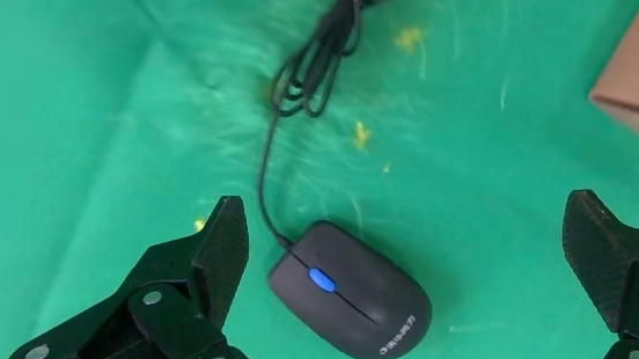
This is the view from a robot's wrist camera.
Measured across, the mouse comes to 5.9 centimeters.
